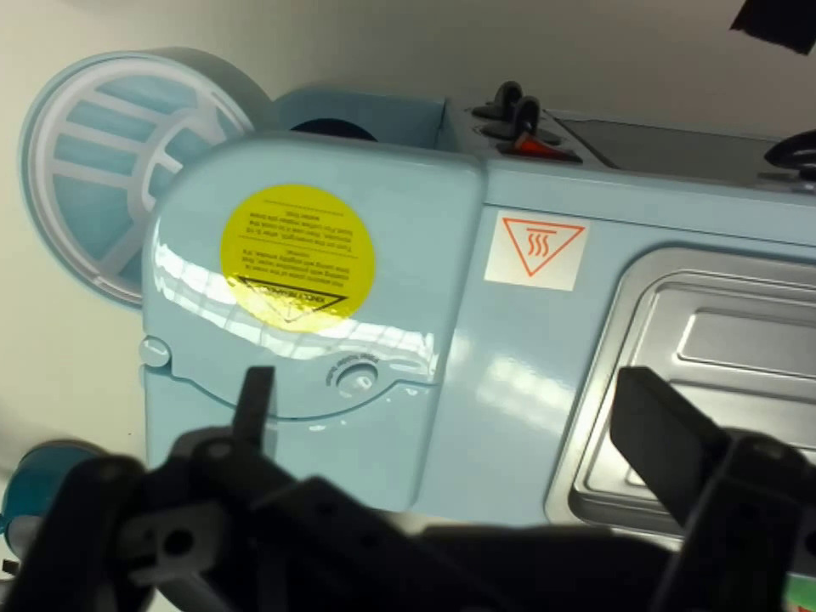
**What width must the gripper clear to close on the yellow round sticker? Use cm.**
6.5

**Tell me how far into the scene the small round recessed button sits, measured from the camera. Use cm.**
27.8

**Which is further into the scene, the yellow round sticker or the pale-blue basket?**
pale-blue basket

